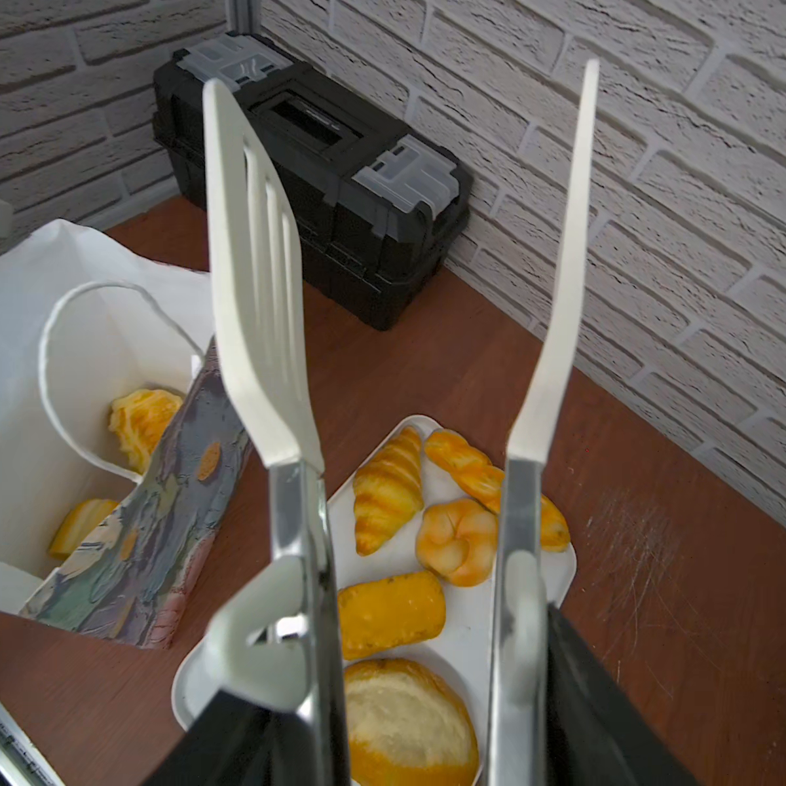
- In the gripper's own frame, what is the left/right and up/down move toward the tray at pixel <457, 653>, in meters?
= 0.036 to the right, 0.349 down
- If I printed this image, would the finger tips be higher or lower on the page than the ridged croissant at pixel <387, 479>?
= lower
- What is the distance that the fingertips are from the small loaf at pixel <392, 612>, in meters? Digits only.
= 0.360
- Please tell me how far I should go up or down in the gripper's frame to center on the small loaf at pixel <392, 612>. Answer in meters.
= 0.280 down
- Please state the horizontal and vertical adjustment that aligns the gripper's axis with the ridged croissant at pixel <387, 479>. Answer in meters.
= 0.040 to the left, 0.213 down
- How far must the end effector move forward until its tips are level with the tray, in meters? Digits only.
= 0.233
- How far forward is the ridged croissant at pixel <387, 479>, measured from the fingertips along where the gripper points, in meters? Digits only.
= 0.327
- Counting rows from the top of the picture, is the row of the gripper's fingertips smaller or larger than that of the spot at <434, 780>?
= smaller
